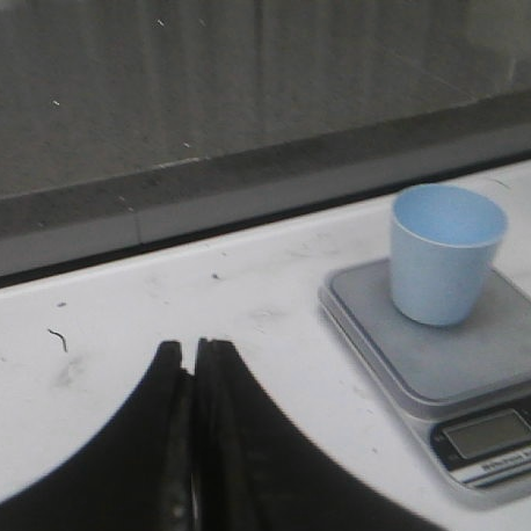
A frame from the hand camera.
[INFO] the cup at x=449, y=228 overall length (centimeters): 10.2
[INFO] viewer distance to the scale at x=478, y=387 (centimeters): 38.1
[INFO] point-to-point distance the cup at x=449, y=228–the scale at x=478, y=387 (centimeters): 11.6
[INFO] the cup at x=449, y=228 observed depth (centimeters): 42.5
